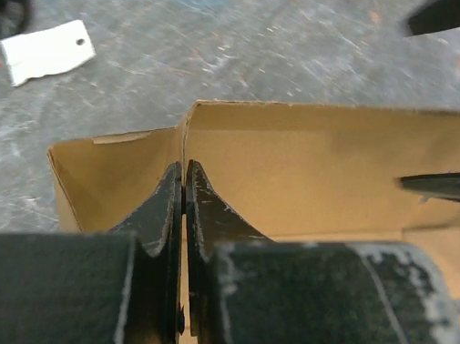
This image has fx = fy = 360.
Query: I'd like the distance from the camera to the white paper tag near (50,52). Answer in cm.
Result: 28.9 cm
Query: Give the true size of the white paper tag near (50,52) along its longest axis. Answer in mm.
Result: 67 mm
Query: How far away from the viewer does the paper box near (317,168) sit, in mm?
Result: 206 mm
